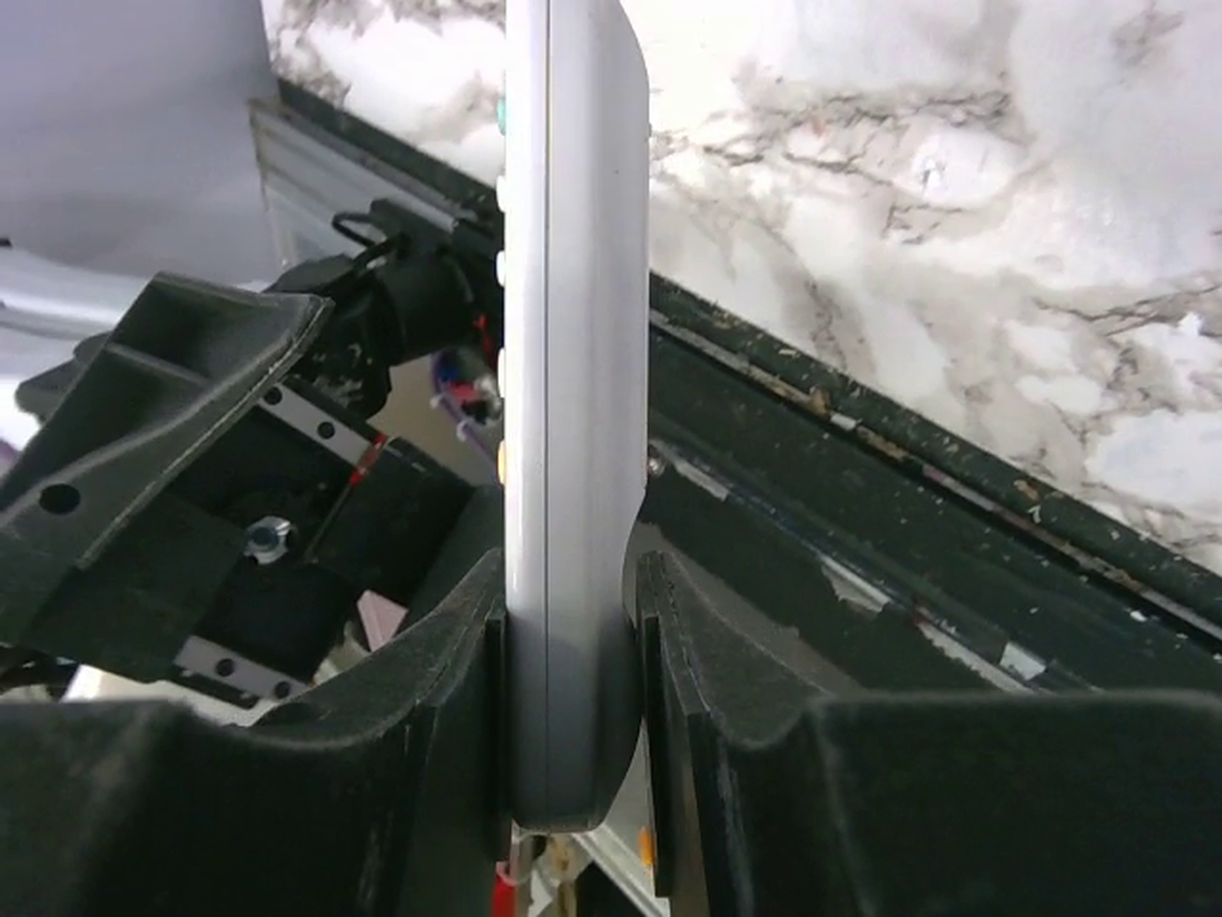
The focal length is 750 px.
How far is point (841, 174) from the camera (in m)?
0.287
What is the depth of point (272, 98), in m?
0.615
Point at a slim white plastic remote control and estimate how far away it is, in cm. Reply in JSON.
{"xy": [575, 190], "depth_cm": 10.5}
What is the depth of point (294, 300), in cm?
15.8
